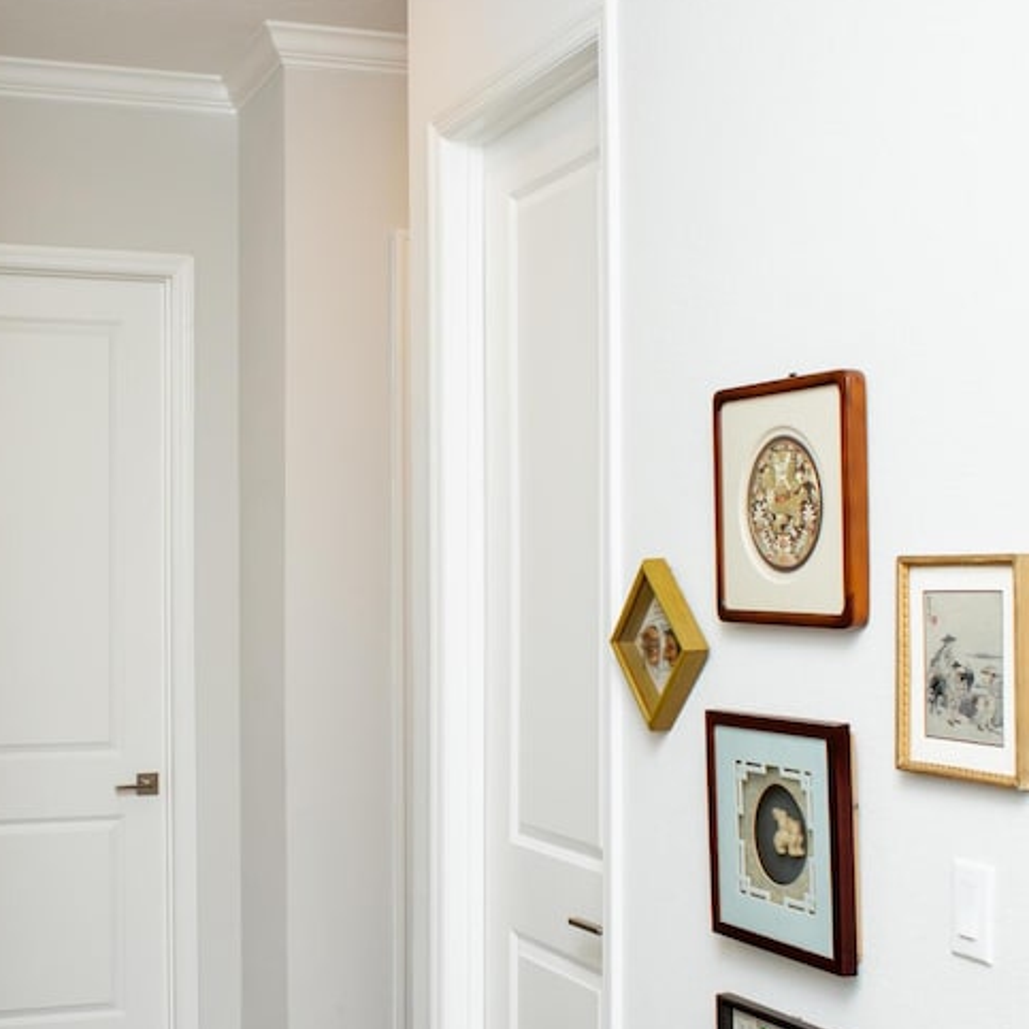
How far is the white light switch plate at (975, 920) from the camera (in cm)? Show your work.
Endpoints: (972, 861), (972, 962)
Real span ~ 10.5 cm
Apparent span = 962 - 861 = 101 px
Focal length ~ 1650 px
Depth = focal length * real span / apparent span = 1650 * 10.5 / 101 = 171.5 cm
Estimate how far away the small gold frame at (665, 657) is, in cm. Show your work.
Endpoints: (648, 559), (665, 734)
Real span ~ 24.7 cm
Apparent span = sqrt((665 - 648)**2 + (734 - 559)**2) = 176 px
Depth = focal length * real span / apparent span = 1650 * 24.7 / 176 = 231.6 cm
